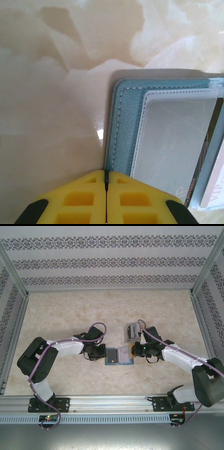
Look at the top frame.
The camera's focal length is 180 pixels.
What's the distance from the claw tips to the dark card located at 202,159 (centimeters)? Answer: 6.5 cm
